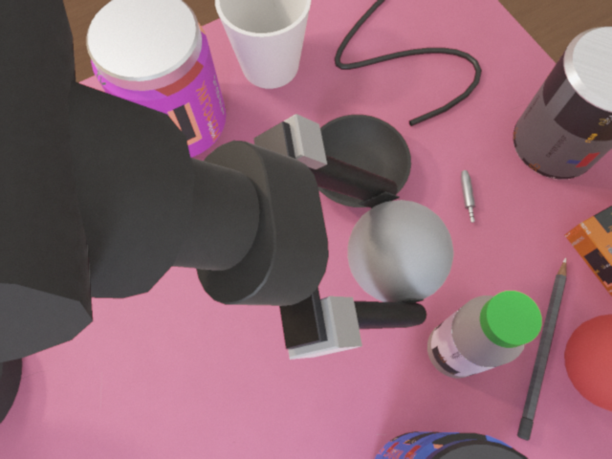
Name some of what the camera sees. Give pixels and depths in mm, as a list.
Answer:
- jar (160, 64): 364 mm
- can (570, 111): 381 mm

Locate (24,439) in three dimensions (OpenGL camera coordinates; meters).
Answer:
(-0.206, -0.154, -0.387)

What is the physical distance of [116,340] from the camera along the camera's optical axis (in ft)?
1.351

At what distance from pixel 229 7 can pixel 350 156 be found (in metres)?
0.163

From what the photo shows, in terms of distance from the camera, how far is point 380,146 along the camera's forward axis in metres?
0.462

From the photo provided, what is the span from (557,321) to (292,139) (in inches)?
11.01

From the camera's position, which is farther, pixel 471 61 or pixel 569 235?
pixel 471 61

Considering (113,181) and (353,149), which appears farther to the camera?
(353,149)

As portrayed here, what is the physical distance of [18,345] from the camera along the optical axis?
147mm

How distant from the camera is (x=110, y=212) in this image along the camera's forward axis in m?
0.147

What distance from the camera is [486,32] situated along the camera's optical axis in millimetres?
515

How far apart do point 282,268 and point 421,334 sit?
23.4 centimetres

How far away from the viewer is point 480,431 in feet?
1.269

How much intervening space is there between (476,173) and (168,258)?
1.165 ft

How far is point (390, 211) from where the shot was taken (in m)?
0.319

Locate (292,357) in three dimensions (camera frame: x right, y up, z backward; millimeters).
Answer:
(-7, -60, -248)

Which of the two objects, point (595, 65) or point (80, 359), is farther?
point (80, 359)

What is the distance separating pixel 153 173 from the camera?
0.158 m
